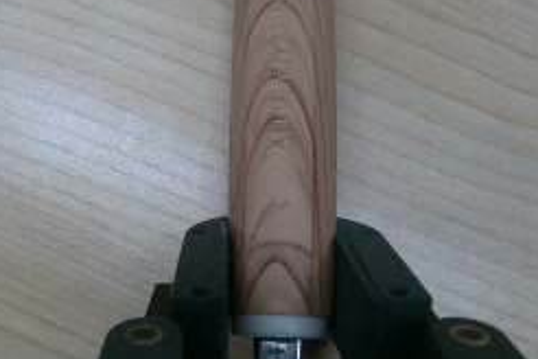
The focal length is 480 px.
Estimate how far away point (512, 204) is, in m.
0.11
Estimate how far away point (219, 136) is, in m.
0.12
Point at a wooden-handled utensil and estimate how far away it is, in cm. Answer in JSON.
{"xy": [281, 130], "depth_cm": 8.6}
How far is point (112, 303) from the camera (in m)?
0.11
